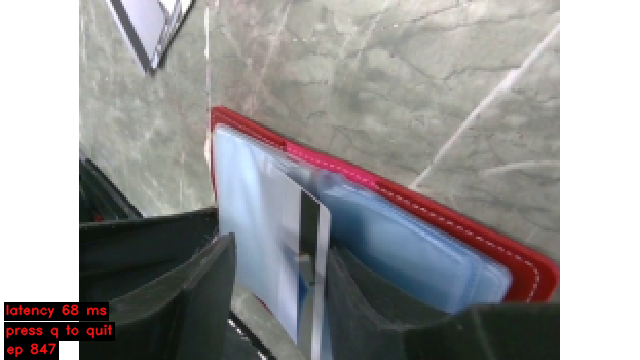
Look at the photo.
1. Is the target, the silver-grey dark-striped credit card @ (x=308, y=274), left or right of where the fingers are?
right
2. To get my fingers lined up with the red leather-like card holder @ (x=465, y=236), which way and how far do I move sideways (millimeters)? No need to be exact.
58 right
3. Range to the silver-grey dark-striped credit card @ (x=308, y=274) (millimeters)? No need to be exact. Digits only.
152
